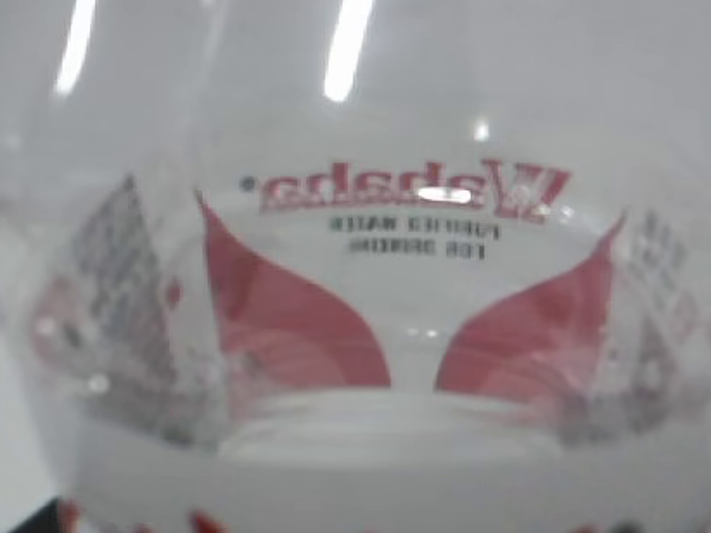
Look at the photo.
What's the depth to point column 704, row 80? No need to be exact.
=> Point column 704, row 80 sits about 263 mm away.
Give me the depth of point column 689, row 25. No need to be exact.
=> I'd say 258 mm.
Less than 370 mm between the lens and point column 704, row 32? (Y/N)
=> Y.
Taking depth into account, what's the distance between point column 63, row 523 and point column 32, row 459? No need to be exact.
=> Looks like 227 mm.
